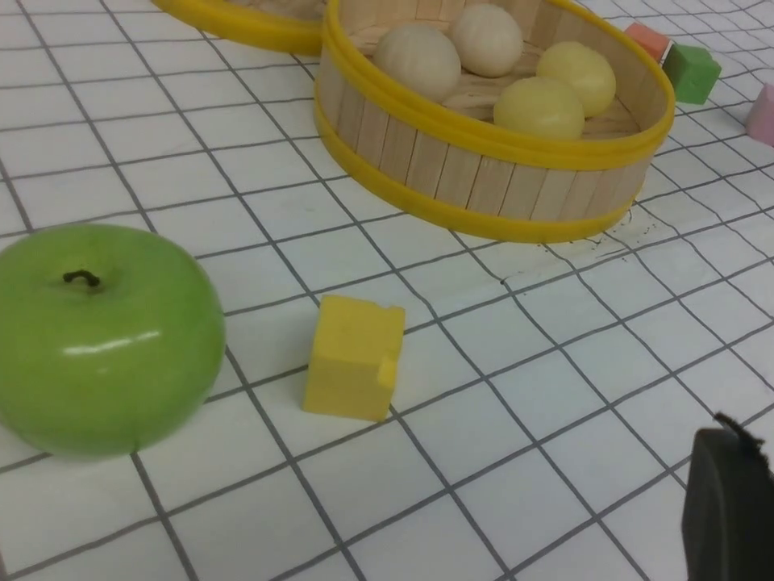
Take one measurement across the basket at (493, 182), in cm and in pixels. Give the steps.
True span ~ 20.6 cm
Opposite edges: (317, 121), (672, 121)
Span in the image = 672 - 317 = 355 px
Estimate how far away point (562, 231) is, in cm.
41.3
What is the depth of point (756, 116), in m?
0.595
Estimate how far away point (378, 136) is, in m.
0.387
